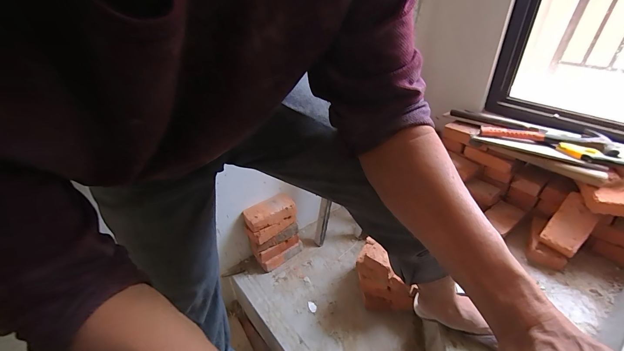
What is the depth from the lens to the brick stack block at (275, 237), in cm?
104.5
